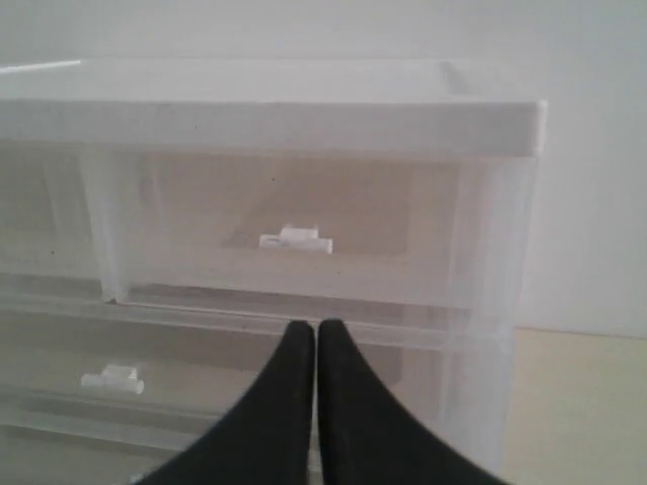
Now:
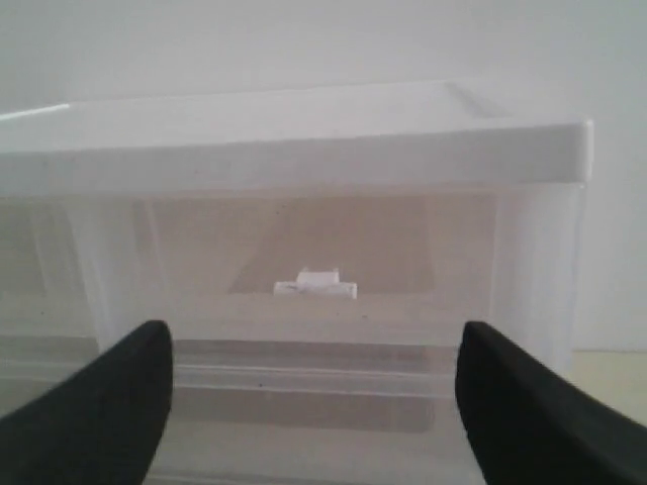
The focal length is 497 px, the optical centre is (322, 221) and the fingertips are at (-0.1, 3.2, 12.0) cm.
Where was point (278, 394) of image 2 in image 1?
[259, 337]
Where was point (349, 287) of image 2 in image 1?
[325, 242]
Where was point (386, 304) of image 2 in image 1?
[361, 263]
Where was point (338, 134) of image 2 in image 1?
[323, 100]
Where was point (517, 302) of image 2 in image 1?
[473, 268]
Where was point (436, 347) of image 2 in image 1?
[403, 304]
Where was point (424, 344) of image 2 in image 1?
[393, 301]
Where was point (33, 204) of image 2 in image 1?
[46, 149]
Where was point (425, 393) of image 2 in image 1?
[394, 343]
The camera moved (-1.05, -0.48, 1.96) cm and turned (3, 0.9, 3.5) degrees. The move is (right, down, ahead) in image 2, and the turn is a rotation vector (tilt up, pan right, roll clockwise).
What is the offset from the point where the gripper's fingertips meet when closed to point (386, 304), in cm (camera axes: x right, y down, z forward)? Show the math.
In image 1: (361, 263)
Lens distortion: small
With the camera's turn undone = (361, 263) rotated by (-3, -0.9, -3.5) degrees = (357, 287)
Shift in x = 357 - 386 = -29 px
Pixels from centre = 357 - 322 = 35 px
Depth = (focal length · move right - pixels from centre · move ahead) / shift = (497 · (-1.05) - 35 · 1.96) / (-29) = (-521.85 - 68.6) / (-29) = -590.45 / (-29) = 20.4 cm
Right of the camera = (x - centre x) · depth / focal length = (386 - 322) · 20.4 / 497 = 2.6 cm
Down from the camera = (y - centre y) · depth / focal length = (304 - 221) · 20.4 / 497 = 3.4 cm
Offset = (right, down, depth) - fingertips = (2.6, 3.4, 20.4) - (-0.1, 3.2, 12.0) = (2.7, 0.2, 8.4) cm
Is that point where the fingertips would close? no
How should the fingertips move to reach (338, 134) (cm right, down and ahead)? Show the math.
In image 1: (323, 100)
Lens distortion: small
With the camera's turn undone = (323, 100) rotated by (-3, -0.9, -3.5) degrees = (309, 128)
Shift in x = 309 - 338 = -29 px
Pixels from centre = 309 - 322 = -13 px
Depth = (focal length · move right - pixels from centre · move ahead) / shift = (497 · (-1.05) - (-13) · 1.96) / (-29) = (-521.85 - (-25.48)) / (-29) = -496.37 / (-29) = 17.1 cm
Right of the camera = (x - centre x) · depth / focal length = (338 - 322) · 17.1 / 497 = 0.6 cm
Down from the camera = (y - centre y) · depth / focal length = (134 - 221) · 17.1 / 497 = -3.0 cm
Offset = (right, down, depth) - fingertips = (0.6, -3.0, 17.1) - (-0.1, 3.2, 12.0) = (0.7, -6.2, 5.1) cm
Is that point where the fingertips would close? no
